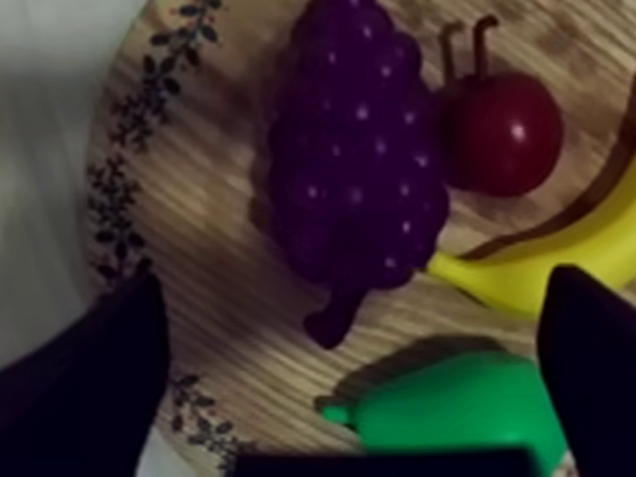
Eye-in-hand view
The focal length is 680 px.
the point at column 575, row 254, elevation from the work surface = 33 millimeters
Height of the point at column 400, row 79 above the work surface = 46 millimeters
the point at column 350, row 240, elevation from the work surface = 50 millimeters
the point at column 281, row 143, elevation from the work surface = 40 millimeters
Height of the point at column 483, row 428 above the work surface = 56 millimeters
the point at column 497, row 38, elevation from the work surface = 0 millimeters
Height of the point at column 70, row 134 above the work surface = 0 millimeters
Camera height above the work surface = 283 millimeters
